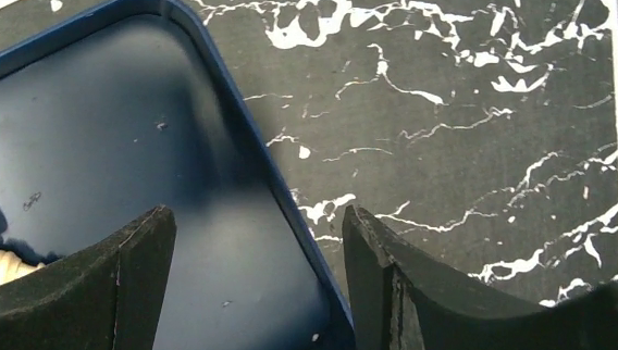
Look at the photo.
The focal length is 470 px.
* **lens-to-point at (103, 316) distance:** 88 mm.
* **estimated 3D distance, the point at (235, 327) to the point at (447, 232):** 125 mm.
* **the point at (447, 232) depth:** 266 mm.
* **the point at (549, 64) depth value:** 268 mm.
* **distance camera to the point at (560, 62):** 270 mm.
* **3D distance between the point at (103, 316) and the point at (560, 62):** 272 mm.
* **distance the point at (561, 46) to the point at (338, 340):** 202 mm.
